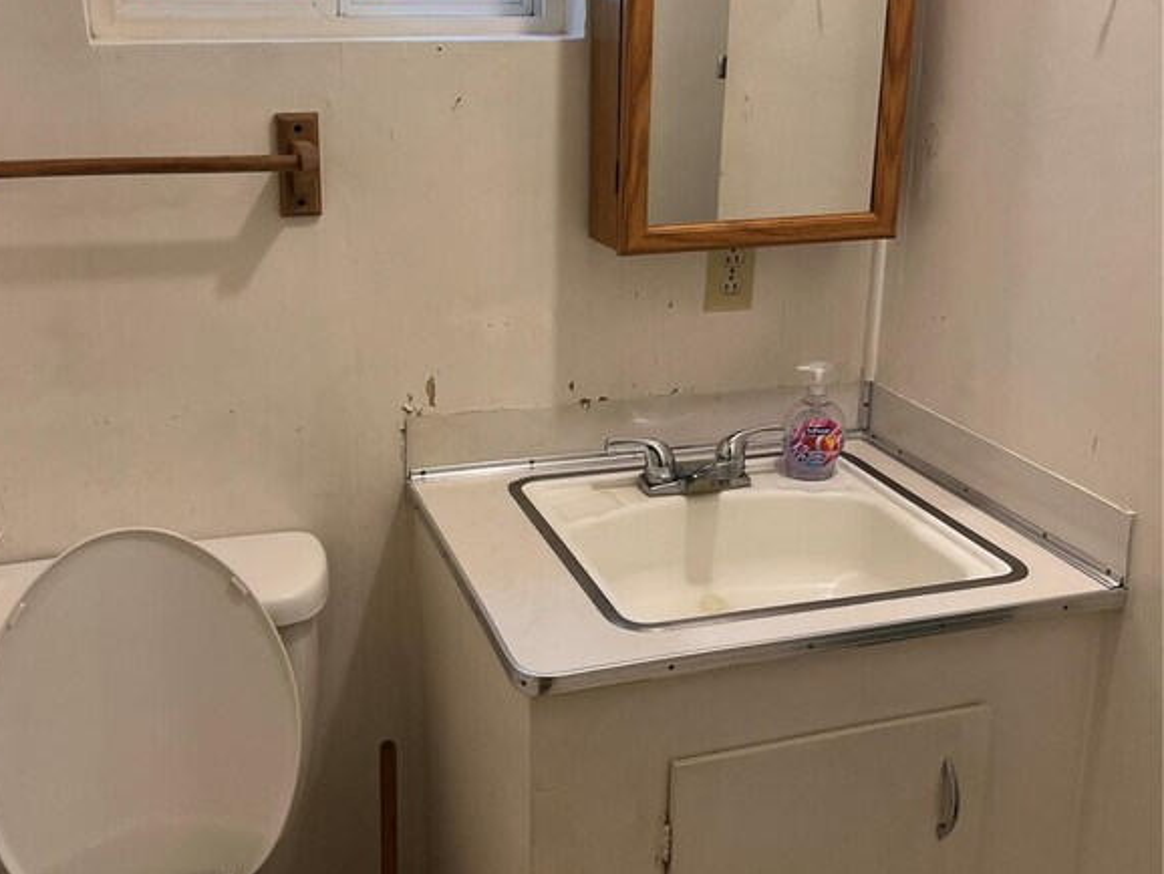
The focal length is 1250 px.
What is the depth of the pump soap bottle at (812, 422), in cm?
172.3
